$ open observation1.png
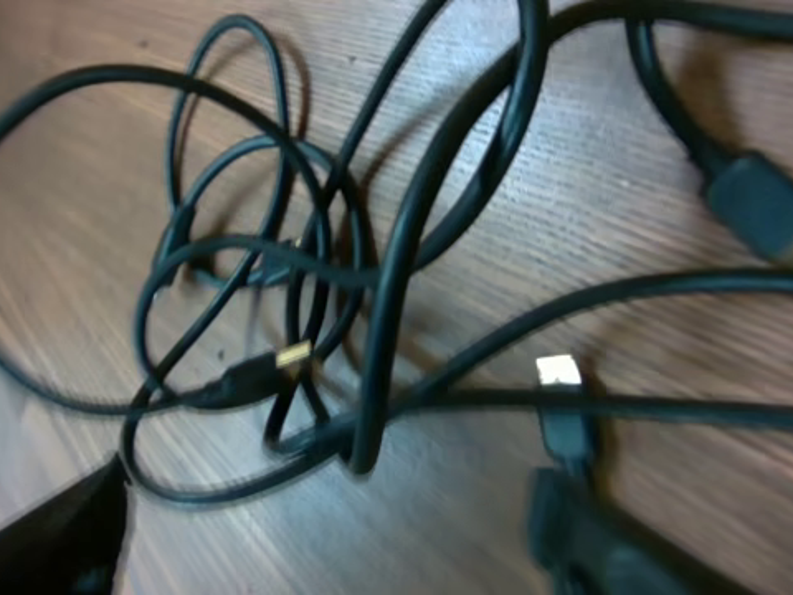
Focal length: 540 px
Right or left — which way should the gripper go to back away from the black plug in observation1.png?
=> left
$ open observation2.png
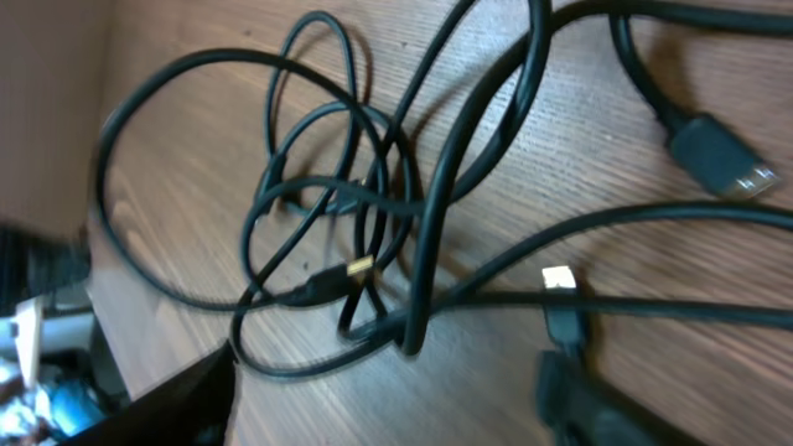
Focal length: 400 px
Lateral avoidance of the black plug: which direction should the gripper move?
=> left
